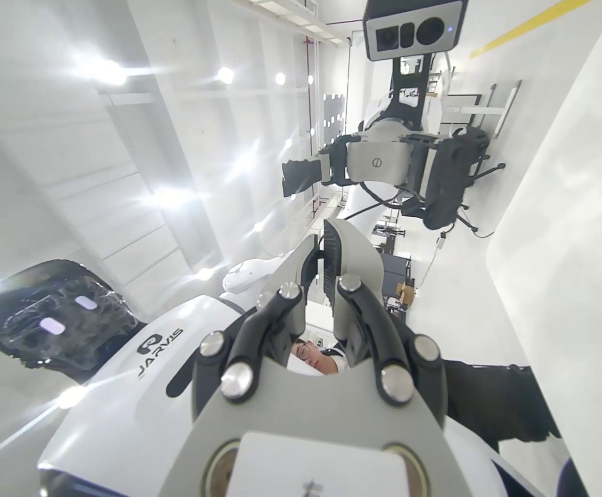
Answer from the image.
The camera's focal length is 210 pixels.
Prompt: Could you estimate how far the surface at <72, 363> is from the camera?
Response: Around 0.37 metres

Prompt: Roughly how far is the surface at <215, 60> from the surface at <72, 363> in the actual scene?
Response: Around 4.37 metres

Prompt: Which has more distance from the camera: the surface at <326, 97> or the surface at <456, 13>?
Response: The surface at <326, 97>

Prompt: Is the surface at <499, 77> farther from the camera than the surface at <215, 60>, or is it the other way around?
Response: The surface at <215, 60>

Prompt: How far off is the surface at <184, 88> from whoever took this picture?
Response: Around 3.06 metres

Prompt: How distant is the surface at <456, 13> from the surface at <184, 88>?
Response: Around 4.08 metres

